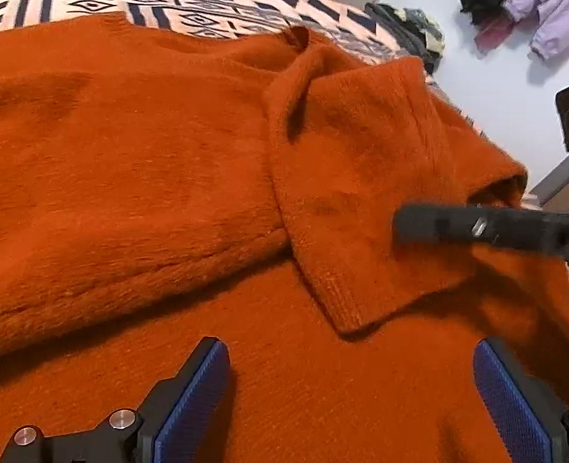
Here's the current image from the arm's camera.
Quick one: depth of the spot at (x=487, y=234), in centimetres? 12.2 cm
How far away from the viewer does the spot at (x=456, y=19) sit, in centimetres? 125.4 cm
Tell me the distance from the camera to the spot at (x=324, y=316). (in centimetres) 15.6 cm
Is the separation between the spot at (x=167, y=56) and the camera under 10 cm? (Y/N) N
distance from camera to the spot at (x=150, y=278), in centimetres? 12.4 cm
